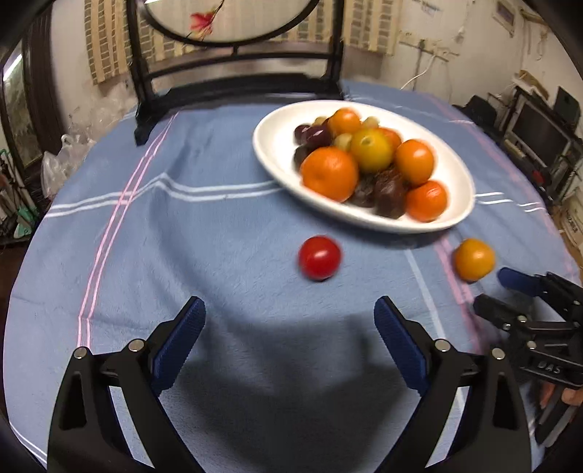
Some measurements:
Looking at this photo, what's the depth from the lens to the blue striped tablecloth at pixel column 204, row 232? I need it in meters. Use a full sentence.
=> The depth of the blue striped tablecloth at pixel column 204, row 232 is 0.173 meters.
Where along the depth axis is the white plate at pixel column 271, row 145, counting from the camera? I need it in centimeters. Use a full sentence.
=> The range from the camera to the white plate at pixel column 271, row 145 is 22.8 centimeters.
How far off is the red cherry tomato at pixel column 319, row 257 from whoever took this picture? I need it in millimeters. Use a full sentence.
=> The red cherry tomato at pixel column 319, row 257 lies at roughly 141 millimeters from the camera.
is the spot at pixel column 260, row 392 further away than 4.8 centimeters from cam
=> yep
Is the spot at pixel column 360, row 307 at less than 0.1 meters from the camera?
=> nope
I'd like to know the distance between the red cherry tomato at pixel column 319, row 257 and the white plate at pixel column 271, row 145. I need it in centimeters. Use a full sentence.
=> Measured in 3D, the distance from the red cherry tomato at pixel column 319, row 257 to the white plate at pixel column 271, row 145 is 14.8 centimeters.
